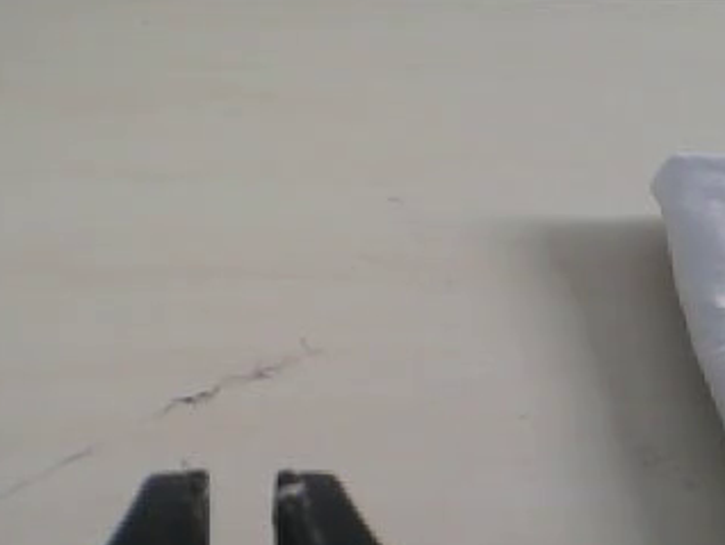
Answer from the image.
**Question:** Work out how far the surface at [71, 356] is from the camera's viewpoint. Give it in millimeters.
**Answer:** 390

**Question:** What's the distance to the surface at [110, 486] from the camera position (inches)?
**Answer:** 13.5

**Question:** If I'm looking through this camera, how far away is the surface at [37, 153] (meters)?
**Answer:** 0.499

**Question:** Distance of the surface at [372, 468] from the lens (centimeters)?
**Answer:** 36.2

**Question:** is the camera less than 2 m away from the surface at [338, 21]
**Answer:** Yes.

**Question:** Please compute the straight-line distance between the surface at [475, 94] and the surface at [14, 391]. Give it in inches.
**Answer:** 12.0

